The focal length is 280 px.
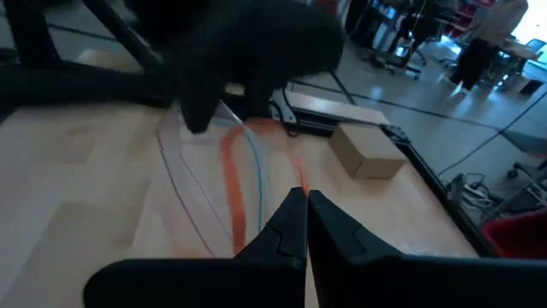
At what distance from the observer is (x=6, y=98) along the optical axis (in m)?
0.408

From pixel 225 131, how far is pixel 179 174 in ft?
0.466

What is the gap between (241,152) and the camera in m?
0.476

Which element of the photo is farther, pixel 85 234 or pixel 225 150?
pixel 225 150

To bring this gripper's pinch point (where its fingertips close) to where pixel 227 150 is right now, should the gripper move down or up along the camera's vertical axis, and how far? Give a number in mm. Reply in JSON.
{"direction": "up", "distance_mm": 27}

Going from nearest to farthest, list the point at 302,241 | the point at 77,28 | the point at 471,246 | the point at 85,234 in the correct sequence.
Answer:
the point at 302,241 < the point at 85,234 < the point at 471,246 < the point at 77,28

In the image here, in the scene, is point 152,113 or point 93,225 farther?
point 152,113

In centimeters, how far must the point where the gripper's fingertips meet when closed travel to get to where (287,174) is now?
35.7

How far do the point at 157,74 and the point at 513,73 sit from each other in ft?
19.072

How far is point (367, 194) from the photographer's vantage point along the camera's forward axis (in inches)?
19.17

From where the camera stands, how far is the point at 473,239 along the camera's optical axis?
46.5 centimetres

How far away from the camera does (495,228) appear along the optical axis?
1152 millimetres

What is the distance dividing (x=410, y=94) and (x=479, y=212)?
2.154 m

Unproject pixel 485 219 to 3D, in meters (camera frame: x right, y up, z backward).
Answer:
(0.918, -0.283, -1.200)

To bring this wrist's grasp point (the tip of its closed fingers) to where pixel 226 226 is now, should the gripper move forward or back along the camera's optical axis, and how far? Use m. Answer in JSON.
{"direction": "forward", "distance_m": 0.243}

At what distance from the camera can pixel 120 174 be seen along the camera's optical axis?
364 mm

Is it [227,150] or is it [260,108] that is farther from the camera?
[260,108]

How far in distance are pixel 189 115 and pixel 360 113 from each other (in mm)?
626

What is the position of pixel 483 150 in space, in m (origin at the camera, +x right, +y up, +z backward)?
(2.214, 0.052, -2.932)

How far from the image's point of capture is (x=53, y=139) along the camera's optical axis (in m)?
0.377

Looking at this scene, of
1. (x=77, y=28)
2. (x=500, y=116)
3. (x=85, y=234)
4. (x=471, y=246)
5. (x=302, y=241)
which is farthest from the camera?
(x=500, y=116)

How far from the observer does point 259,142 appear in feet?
1.683

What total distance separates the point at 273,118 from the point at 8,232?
0.412m

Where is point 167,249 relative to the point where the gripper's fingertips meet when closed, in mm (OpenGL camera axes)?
(-131, -86, -196)

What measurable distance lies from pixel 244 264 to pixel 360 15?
5.003 m

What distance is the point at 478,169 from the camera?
2.516m

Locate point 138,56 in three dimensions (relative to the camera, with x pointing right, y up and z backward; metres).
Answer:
(-0.228, 0.163, -0.452)
